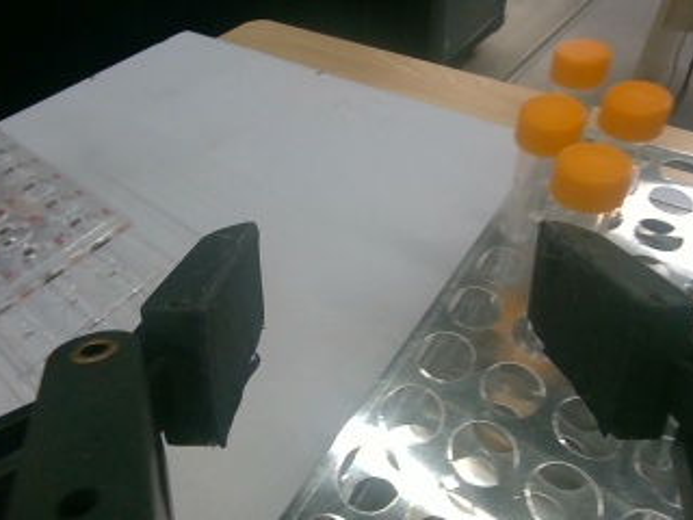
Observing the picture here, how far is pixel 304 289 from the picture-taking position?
27.8 centimetres

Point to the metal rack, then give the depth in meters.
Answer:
[468, 432], 0.139 meters

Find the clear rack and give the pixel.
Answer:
[3,228]

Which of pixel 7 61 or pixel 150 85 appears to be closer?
pixel 150 85

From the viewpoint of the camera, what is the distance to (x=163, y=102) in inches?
17.18

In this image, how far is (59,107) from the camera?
449 mm

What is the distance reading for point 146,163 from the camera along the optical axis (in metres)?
0.38

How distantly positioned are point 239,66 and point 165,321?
1.498ft

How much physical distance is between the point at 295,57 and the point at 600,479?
50.6 centimetres

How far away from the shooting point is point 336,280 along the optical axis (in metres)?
0.28

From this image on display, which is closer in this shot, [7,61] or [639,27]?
[7,61]

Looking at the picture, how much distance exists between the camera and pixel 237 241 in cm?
9.2

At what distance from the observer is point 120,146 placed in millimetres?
395

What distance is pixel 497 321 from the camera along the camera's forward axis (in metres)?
0.16

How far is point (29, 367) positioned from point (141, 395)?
0.24 meters

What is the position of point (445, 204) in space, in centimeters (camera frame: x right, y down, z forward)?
(6.6, -3.7, 31.4)

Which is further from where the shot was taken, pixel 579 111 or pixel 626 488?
pixel 579 111

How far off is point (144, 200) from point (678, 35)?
59.78 inches

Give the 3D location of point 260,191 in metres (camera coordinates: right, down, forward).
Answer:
(-0.061, -0.049, 0.341)
